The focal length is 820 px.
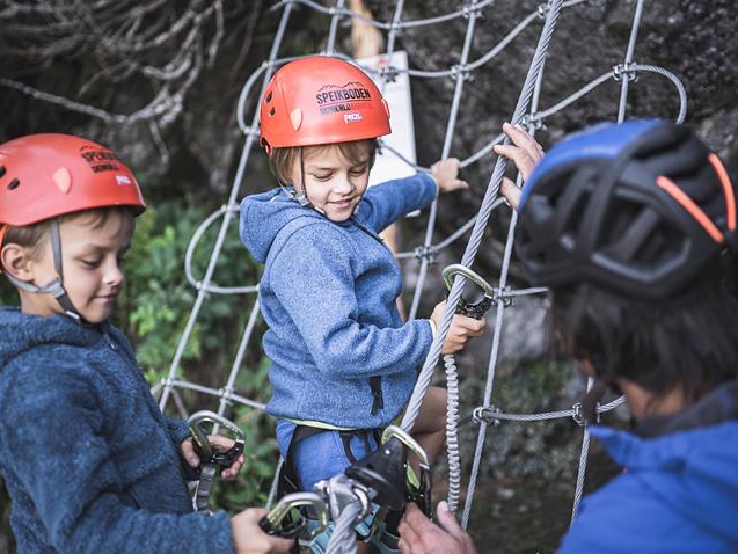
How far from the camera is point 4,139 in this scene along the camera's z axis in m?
4.15

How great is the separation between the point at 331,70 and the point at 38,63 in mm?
2621

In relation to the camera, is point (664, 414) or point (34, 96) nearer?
point (664, 414)

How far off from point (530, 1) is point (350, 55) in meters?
1.07

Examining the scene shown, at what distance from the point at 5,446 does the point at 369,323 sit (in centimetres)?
83

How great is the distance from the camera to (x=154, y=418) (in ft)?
5.53

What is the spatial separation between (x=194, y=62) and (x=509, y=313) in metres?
2.03

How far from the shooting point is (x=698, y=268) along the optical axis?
3.64 ft

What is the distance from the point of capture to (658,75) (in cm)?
297

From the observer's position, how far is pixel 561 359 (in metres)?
3.98

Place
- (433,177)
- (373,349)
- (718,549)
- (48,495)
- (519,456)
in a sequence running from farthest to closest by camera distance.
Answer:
1. (519,456)
2. (433,177)
3. (373,349)
4. (48,495)
5. (718,549)

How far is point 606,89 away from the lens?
123 inches

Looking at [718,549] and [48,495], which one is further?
[48,495]

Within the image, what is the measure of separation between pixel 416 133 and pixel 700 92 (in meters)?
1.33

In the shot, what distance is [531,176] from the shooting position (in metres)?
1.25

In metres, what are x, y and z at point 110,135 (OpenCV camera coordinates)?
(-1.32, -0.73, 4.19)

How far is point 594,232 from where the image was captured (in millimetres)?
1109

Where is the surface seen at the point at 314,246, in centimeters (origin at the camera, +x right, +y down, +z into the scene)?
(-12, -7, 183)

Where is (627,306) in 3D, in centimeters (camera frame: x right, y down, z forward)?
(35, 4, 113)

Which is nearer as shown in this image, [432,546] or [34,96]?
[432,546]

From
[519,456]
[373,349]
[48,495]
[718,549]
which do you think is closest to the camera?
[718,549]

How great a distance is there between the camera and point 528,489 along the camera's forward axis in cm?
365

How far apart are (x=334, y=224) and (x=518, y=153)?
17.9 inches
